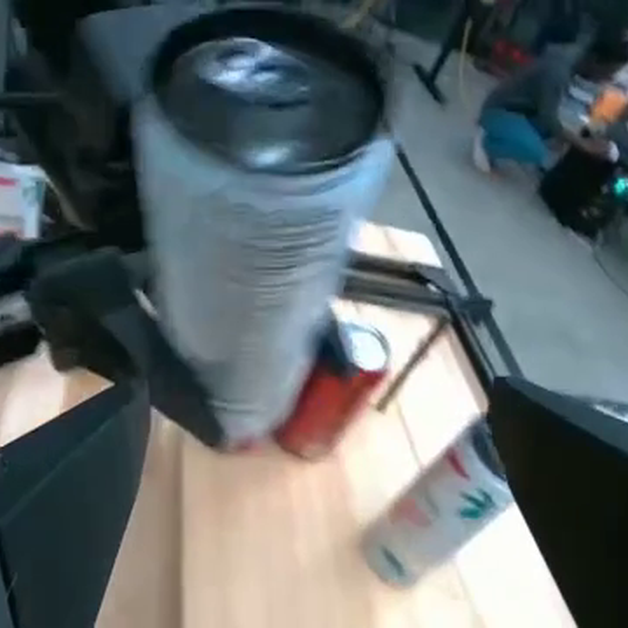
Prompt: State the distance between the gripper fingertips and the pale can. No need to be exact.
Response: About 30 centimeters.

